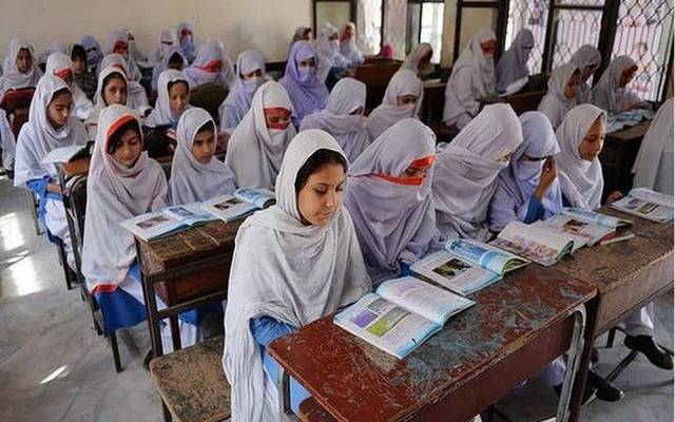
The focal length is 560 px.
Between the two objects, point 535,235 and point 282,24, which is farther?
point 282,24

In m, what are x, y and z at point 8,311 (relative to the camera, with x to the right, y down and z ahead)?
(-1.89, 0.58, 3.21)

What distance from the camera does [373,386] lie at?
1.20 meters

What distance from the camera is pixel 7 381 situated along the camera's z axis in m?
2.63

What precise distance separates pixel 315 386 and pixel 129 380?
1762 mm

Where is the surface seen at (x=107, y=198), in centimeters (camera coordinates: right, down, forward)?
(-104, -5, 252)

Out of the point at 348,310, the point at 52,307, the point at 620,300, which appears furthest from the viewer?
the point at 52,307

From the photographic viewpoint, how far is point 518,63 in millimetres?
6320

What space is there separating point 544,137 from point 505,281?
3.63 ft

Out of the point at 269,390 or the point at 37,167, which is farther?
the point at 37,167

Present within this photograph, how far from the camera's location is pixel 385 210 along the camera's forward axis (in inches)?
82.5

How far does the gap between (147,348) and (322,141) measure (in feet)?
5.92

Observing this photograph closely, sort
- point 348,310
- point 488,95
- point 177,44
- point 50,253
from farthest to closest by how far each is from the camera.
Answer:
1. point 177,44
2. point 488,95
3. point 50,253
4. point 348,310

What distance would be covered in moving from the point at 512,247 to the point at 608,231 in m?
0.40

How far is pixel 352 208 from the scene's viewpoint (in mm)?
2139

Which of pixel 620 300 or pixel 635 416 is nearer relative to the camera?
pixel 620 300

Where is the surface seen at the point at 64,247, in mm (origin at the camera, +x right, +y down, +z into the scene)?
(-1648, 220, 3365)

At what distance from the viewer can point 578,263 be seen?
184cm

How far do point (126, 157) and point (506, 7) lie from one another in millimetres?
5248

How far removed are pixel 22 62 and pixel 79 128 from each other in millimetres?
2959

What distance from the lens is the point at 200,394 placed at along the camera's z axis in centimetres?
180

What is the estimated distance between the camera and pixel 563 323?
5.26 feet

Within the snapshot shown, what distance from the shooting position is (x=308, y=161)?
1599 millimetres
